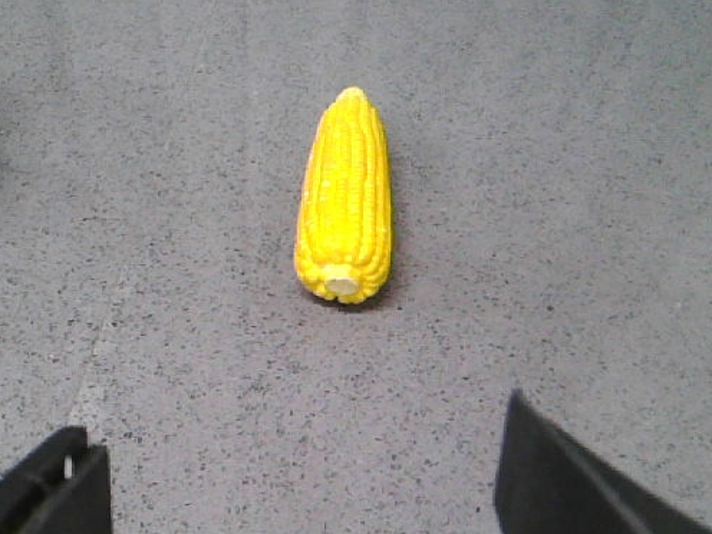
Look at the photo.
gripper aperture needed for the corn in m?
0.051 m.
